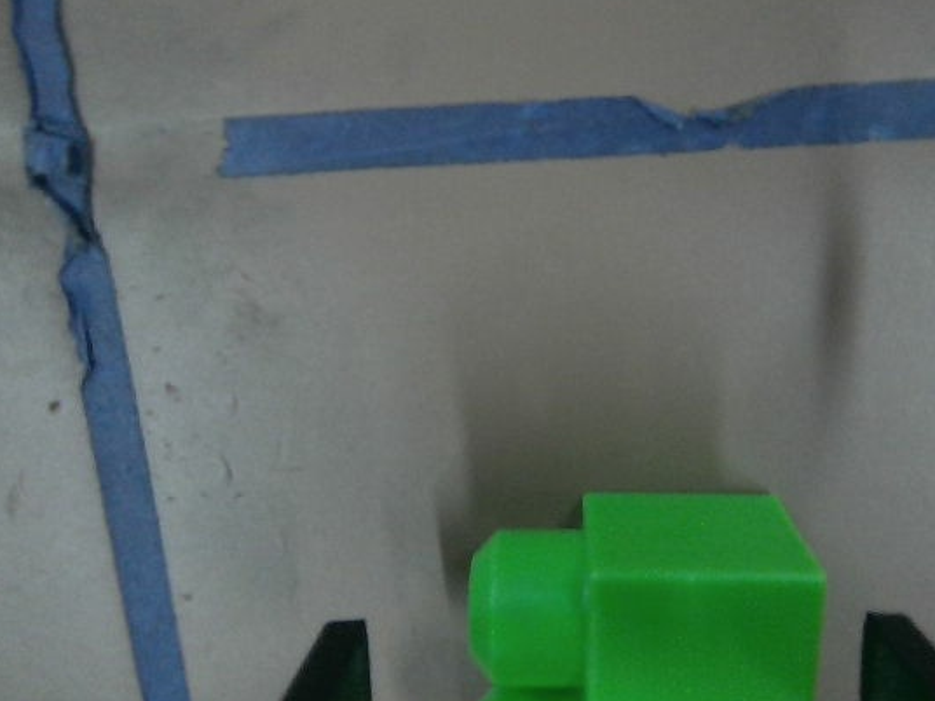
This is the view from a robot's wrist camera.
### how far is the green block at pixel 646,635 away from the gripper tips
About 0.035m.

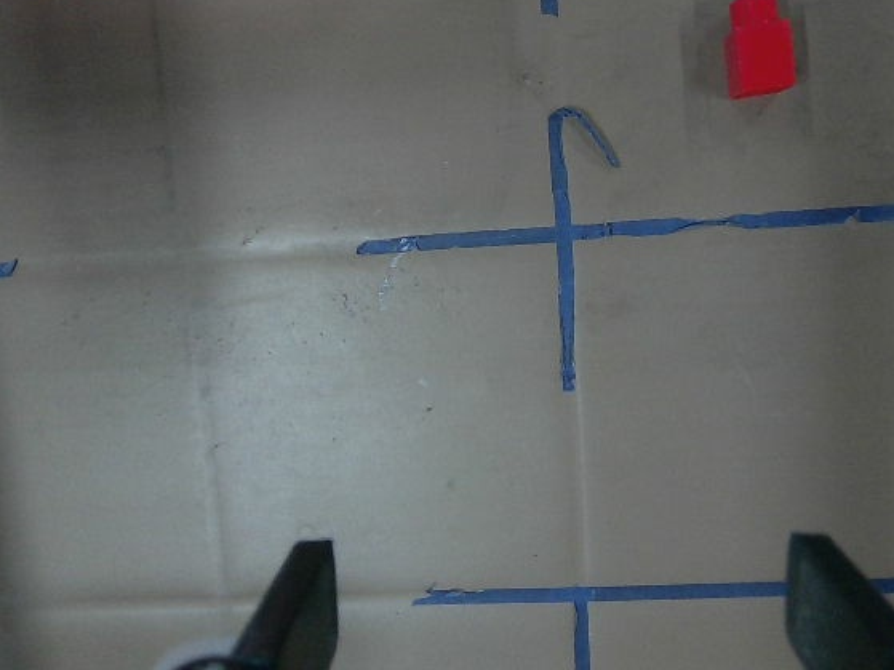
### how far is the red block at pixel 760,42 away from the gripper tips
About 0.356m.

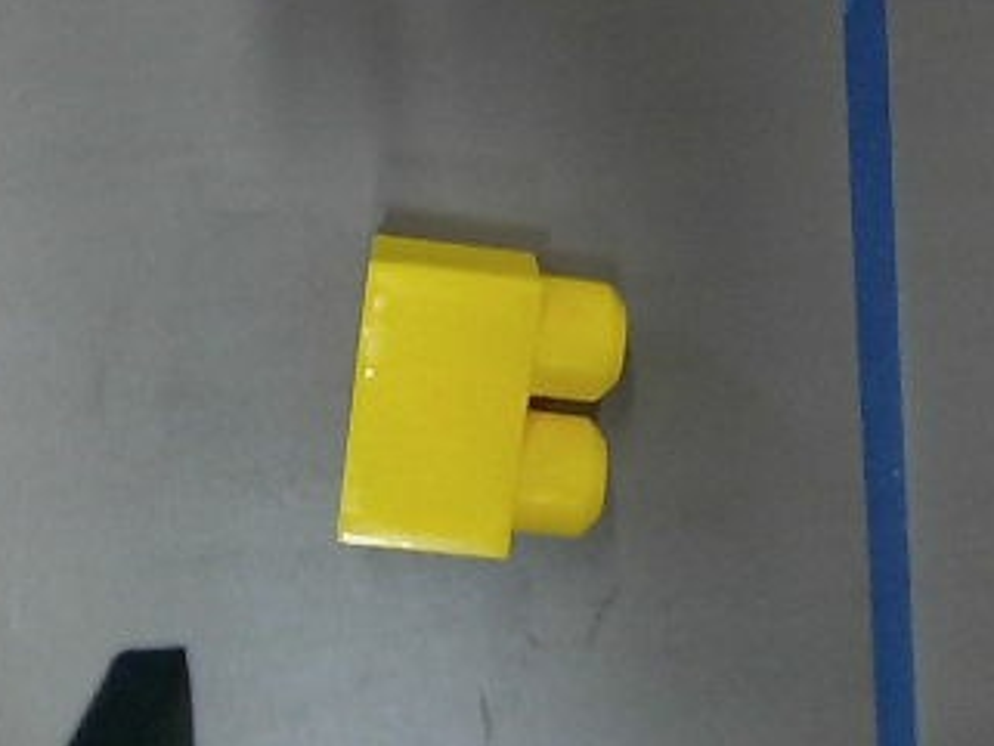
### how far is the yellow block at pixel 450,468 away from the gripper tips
About 0.141m.

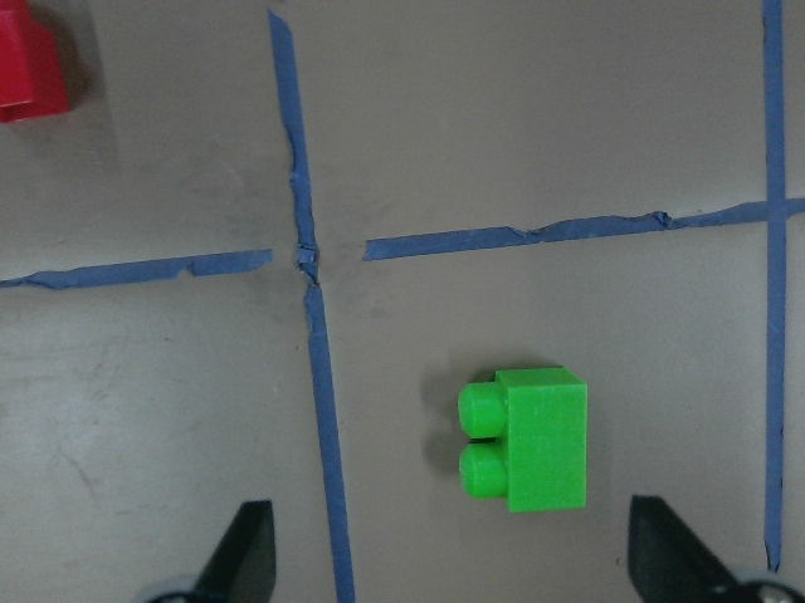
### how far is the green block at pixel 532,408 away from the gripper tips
About 0.115m.

